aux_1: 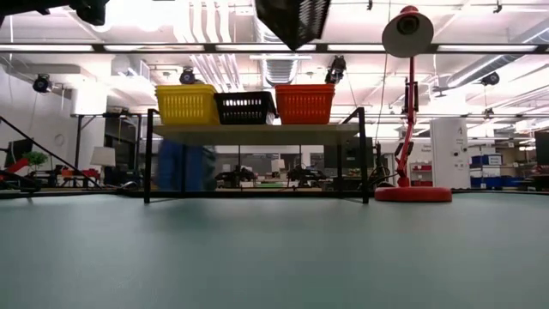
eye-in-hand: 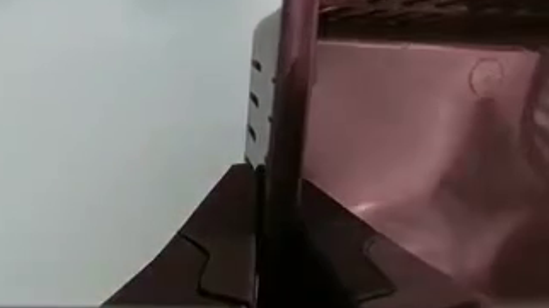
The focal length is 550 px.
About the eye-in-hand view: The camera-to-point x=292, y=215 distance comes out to eight centimetres.
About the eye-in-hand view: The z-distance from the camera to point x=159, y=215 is forty centimetres.
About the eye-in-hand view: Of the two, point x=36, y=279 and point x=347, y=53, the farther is point x=36, y=279.
